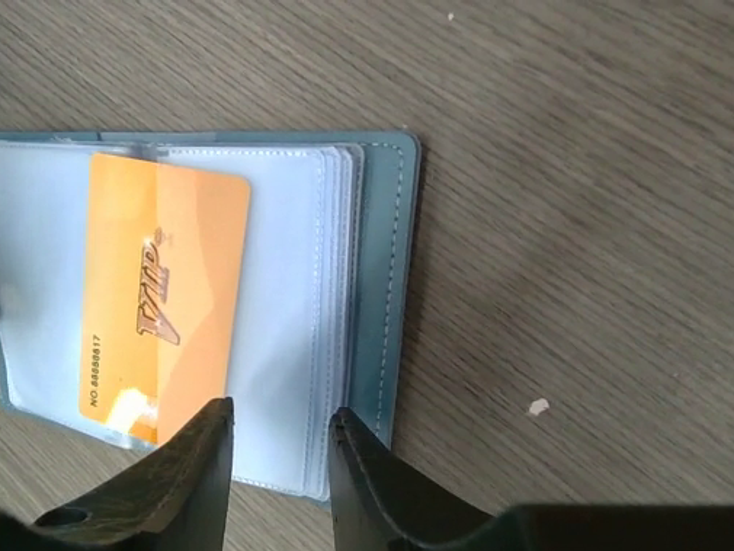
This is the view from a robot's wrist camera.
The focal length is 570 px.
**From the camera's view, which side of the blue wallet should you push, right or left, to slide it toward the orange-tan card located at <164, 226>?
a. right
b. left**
a.

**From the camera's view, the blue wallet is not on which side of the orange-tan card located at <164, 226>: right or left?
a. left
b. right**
a.

